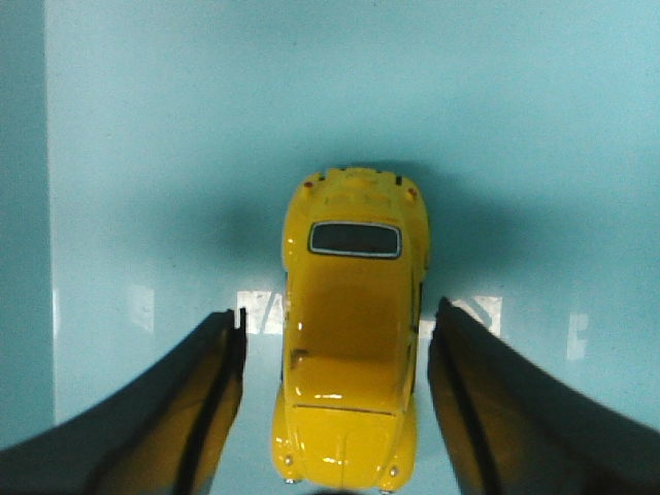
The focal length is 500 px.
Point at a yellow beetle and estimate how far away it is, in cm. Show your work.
Location: (356, 242)
Endpoints: (285, 324), (417, 333)
Size in the image = √((417 − 285)² + (333 − 324)²) = 132 px
True size ≈ 3.8 cm
Depth = focal length × true size ÷ size in the image = 500 × 3.8 ÷ 132 = 14.4 cm
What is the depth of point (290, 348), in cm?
13.9
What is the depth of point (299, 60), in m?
0.17
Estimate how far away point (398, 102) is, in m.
0.17
